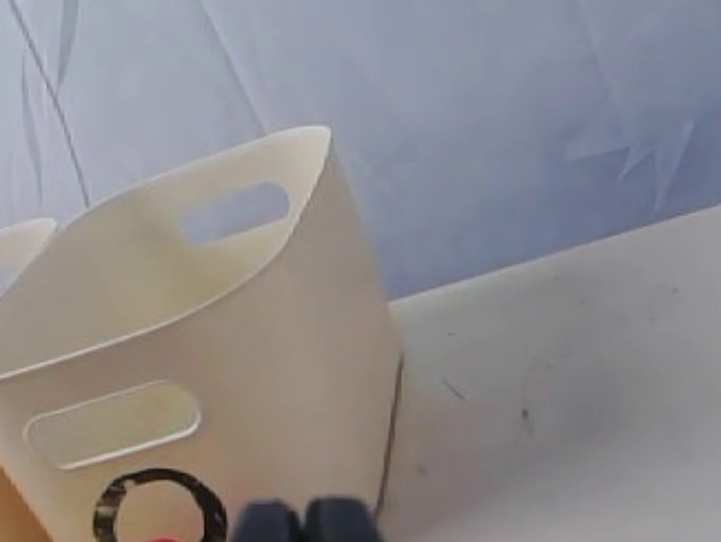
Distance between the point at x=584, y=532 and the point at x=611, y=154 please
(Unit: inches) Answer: Approximately 16.9in.
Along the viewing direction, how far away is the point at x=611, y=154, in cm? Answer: 83.0cm.
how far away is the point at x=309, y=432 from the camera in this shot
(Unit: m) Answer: Depth: 0.476m.
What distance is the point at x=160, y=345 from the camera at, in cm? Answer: 43.3cm or so.
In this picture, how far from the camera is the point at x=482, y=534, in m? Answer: 0.483m or so.
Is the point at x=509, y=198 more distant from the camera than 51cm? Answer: yes
